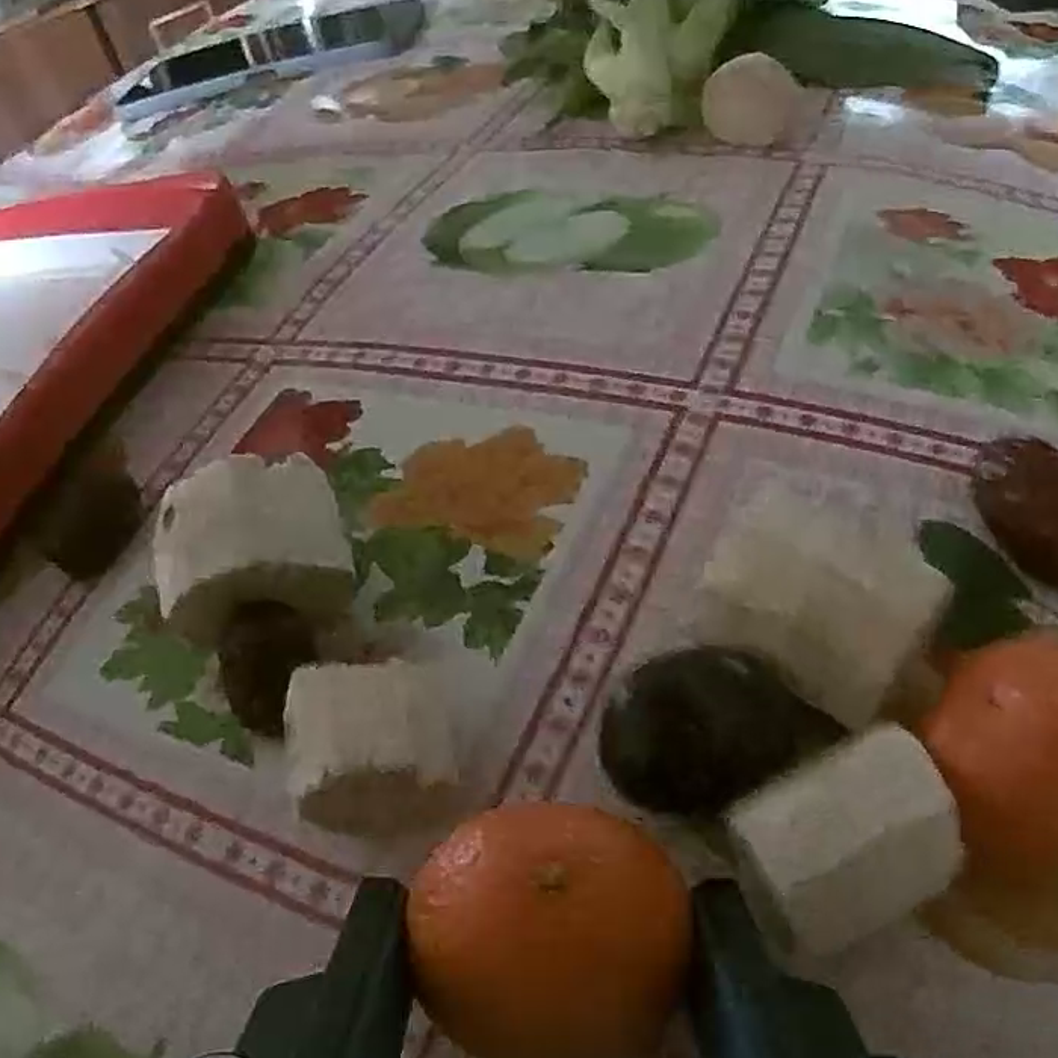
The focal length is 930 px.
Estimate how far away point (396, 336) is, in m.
0.225
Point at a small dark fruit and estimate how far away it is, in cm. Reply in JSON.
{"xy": [263, 643], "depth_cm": 14.9}
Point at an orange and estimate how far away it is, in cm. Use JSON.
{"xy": [549, 915], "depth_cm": 10.3}
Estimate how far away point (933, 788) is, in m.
0.111
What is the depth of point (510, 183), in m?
0.264
